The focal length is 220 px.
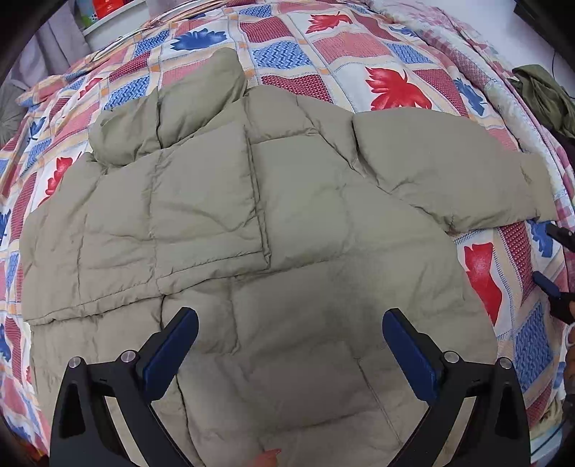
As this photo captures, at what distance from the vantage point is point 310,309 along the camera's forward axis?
5.79 inches

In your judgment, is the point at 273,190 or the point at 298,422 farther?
the point at 273,190

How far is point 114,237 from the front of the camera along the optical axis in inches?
5.92

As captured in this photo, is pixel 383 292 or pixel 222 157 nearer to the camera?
pixel 383 292

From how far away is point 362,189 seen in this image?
17.7cm

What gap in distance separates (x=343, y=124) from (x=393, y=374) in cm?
23.5

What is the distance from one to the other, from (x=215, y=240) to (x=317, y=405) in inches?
5.60

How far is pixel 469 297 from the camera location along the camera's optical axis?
5.72 inches

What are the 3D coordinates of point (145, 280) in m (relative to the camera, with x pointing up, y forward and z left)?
(-0.027, 0.147, 0.113)

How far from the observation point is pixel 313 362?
0.14 m

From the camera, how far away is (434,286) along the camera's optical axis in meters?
0.15

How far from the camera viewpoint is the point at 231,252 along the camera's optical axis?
0.16 m

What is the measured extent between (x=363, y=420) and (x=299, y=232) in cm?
15.1

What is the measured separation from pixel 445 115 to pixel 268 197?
0.26m

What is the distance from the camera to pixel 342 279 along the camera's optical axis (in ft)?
0.50

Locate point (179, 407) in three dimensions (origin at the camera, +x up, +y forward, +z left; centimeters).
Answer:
(-12.2, 12.0, 8.3)

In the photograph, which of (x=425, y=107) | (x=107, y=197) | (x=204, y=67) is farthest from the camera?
(x=425, y=107)

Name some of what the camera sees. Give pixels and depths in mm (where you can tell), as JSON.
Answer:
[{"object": "collar", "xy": [169, 108], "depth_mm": 187}, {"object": "patchwork quilt", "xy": [359, 47]}, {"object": "large khaki puffer jacket", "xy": [288, 223], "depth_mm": 170}, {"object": "dark green garment", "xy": [543, 93]}]
